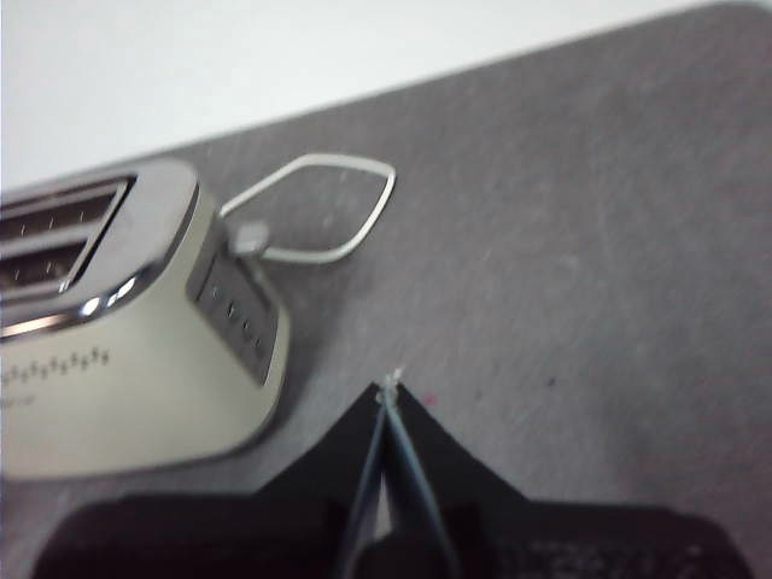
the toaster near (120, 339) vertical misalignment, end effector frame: 0.061 m down
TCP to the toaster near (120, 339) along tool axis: 0.151 m
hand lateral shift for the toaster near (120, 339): 0.149 m to the left
